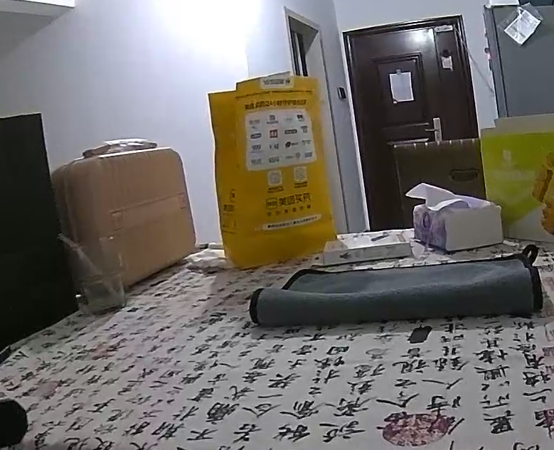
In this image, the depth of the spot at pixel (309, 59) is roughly 175.8 in.
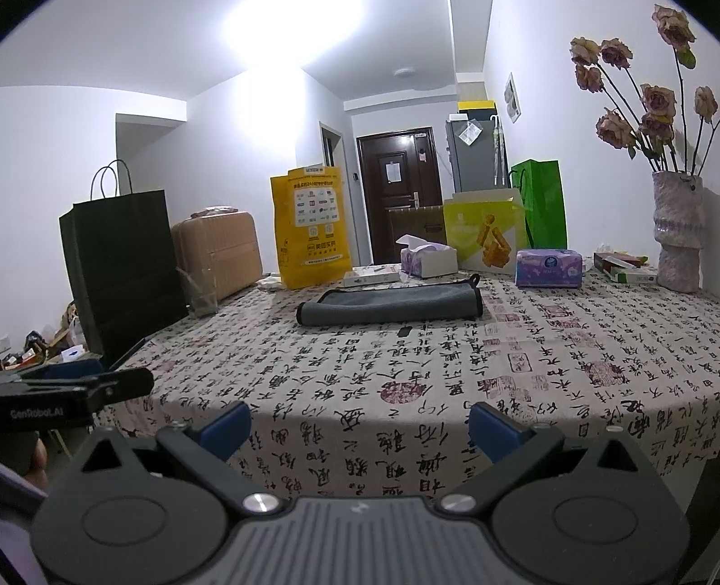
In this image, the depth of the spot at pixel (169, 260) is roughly 27.4 in.
